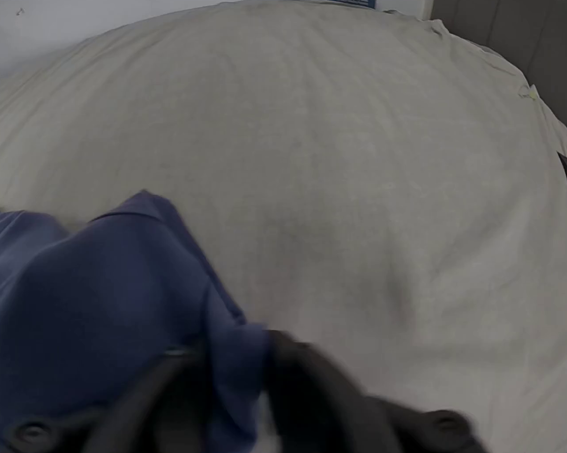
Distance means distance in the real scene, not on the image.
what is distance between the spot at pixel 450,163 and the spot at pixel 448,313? My estimate is 129 mm.
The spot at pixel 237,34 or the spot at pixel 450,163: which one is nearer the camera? The spot at pixel 450,163 is closer to the camera.
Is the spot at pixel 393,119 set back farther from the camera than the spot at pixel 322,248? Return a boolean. true
